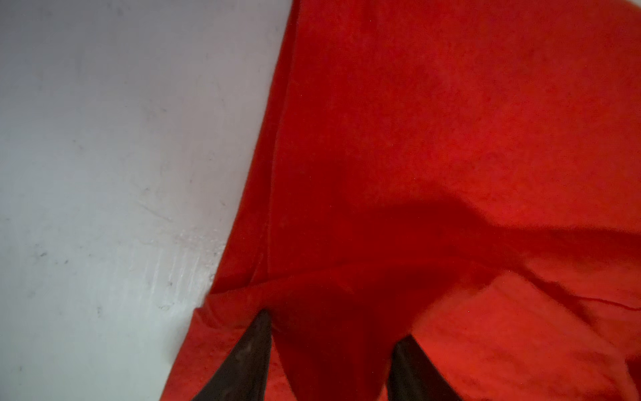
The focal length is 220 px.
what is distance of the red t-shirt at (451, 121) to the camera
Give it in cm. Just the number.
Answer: 8.8
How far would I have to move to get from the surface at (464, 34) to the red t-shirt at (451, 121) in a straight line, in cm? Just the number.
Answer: 2.9
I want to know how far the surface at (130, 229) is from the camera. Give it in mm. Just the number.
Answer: 95
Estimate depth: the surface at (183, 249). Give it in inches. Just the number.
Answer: 3.9
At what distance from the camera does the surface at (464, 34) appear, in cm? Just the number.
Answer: 8.2
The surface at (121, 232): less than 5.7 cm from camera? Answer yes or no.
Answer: No.
